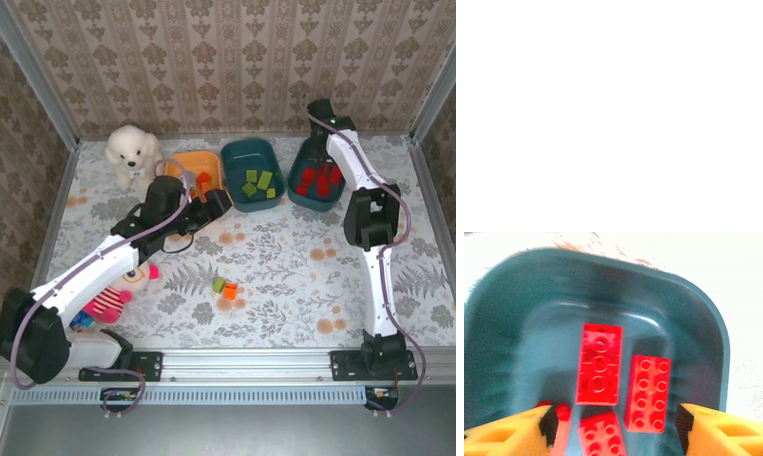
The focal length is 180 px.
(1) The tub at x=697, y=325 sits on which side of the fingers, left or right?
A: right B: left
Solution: A: right
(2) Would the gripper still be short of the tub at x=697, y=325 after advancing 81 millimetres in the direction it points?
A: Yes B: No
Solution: B: No
